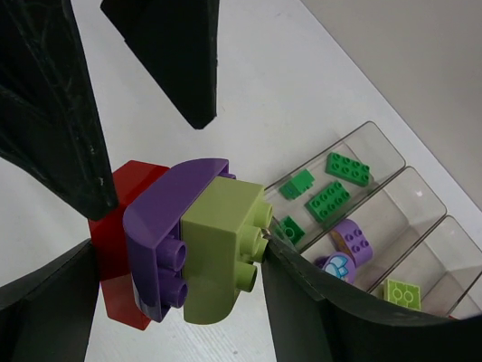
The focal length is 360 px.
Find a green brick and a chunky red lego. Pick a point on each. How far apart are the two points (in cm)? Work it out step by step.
Green brick: pixel (324, 204), depth ≈ 47.4 cm
Chunky red lego: pixel (133, 178), depth ≈ 13.9 cm
Gap across the image ≈ 19.7 cm
Depth gap = 47.4 − 13.9 = 33.5 cm
Straight-line distance = √(gap across the image² + depth gap²) = √(19.7² + 33.5²) = 38.9 cm
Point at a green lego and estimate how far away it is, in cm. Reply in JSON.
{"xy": [222, 225], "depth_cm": 11.0}
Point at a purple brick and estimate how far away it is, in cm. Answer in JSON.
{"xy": [151, 221], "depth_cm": 11.1}
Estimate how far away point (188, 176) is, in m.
0.14
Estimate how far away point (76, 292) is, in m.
0.11
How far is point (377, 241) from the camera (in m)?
0.49
